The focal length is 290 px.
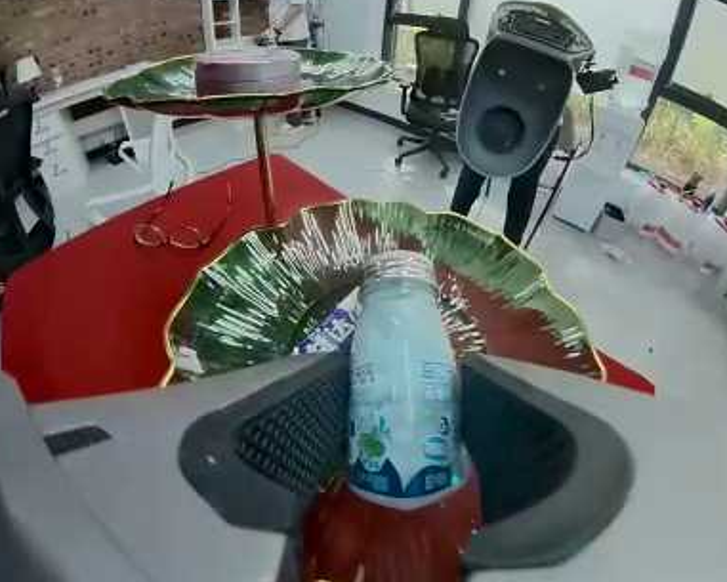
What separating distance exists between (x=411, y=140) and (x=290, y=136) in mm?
1143

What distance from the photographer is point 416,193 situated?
1912 mm

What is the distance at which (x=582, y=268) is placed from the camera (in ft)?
4.732

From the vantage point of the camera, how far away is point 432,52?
170.5 cm

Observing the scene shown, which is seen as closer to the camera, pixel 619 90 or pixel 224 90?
pixel 224 90

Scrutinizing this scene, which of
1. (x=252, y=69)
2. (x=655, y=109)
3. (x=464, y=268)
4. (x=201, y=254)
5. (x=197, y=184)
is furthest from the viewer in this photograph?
(x=655, y=109)

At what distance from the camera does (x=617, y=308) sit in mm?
1262

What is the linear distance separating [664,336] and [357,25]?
368.5cm

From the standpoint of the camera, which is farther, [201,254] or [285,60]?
[201,254]

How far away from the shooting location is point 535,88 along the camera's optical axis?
653 millimetres

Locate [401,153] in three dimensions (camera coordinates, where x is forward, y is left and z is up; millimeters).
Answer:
(2272, -313, 1175)

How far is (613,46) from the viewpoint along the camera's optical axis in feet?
3.610

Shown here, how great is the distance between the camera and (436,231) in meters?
0.181

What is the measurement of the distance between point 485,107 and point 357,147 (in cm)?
174.1

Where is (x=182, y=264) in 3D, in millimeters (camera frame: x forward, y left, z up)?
(399, 265, 28)

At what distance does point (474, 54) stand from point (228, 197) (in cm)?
229.8

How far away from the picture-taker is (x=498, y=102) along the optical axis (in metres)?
0.743

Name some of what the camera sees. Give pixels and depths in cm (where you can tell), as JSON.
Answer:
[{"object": "blue-and-white packet", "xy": [319, 336], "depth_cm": 14.5}, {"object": "small white bottle", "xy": [403, 378]}]
